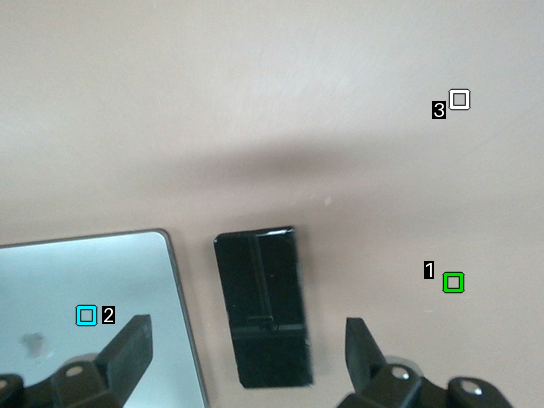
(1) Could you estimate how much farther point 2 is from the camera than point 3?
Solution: roughly 67 millimetres
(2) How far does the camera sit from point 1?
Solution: roughly 287 millimetres
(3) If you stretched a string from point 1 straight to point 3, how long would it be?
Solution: roughly 154 millimetres
